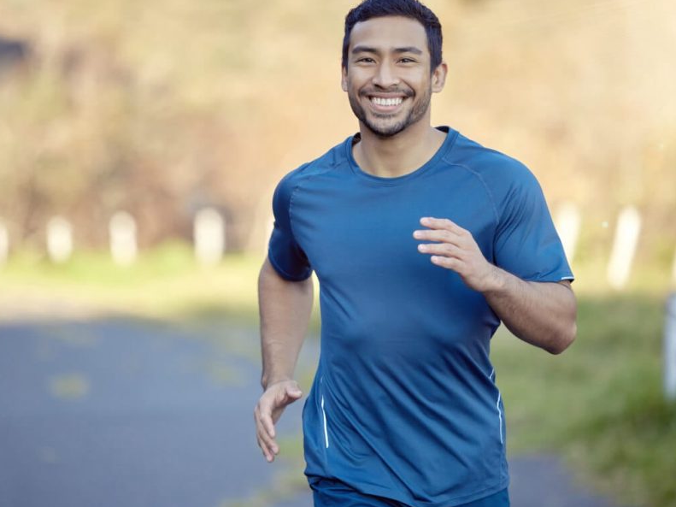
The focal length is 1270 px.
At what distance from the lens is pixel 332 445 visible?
3253 millimetres

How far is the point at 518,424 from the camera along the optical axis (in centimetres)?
884

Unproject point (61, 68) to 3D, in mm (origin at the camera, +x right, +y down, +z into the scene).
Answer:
(-6619, -4427, 30444)

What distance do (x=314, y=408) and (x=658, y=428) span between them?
431 centimetres

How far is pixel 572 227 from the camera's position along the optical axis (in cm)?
1522

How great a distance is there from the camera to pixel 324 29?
26.0 metres

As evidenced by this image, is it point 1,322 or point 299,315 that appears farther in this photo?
point 1,322

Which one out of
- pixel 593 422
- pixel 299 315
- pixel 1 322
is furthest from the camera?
pixel 1 322

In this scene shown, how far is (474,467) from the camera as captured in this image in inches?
121

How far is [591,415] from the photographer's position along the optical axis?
317 inches

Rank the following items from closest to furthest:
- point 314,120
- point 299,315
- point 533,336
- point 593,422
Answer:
point 533,336 < point 299,315 < point 593,422 < point 314,120

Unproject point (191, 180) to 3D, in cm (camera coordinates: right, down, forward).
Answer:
(-348, -172, 3015)

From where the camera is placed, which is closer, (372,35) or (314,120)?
(372,35)

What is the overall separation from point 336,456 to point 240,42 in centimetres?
2713

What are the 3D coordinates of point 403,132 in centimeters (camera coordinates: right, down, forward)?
(16, -30, 312)

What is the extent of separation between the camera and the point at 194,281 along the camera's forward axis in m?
20.1

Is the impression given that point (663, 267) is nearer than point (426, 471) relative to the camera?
No

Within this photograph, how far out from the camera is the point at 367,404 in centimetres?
316

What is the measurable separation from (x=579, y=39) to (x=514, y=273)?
59.1 feet

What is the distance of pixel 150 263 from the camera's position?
2279 centimetres

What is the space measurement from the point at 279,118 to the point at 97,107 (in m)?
4.20

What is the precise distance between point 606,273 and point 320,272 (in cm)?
1164

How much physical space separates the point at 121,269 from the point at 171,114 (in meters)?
8.74
